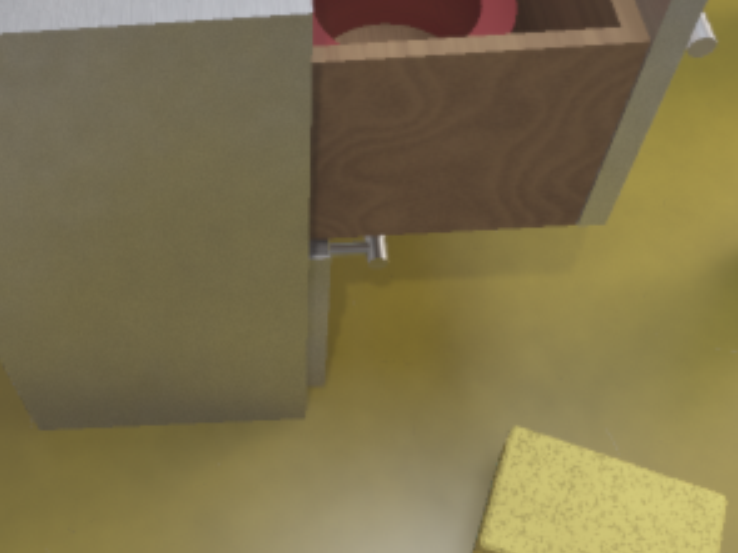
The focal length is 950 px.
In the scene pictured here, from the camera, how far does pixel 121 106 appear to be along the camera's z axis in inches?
12.41

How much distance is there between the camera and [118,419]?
520mm

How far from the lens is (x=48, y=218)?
362 mm

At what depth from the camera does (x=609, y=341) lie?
0.58m

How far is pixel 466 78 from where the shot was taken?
1.145 feet

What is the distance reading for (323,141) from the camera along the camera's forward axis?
368 millimetres
